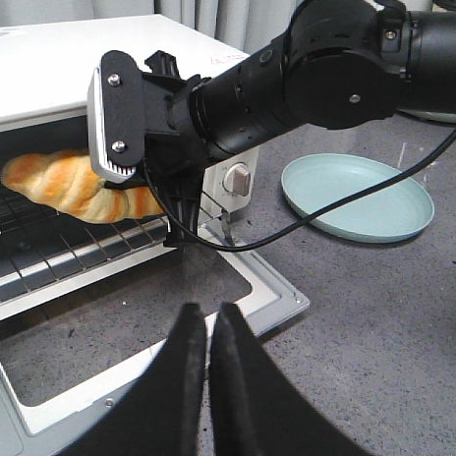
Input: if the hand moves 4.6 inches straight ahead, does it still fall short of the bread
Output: Yes
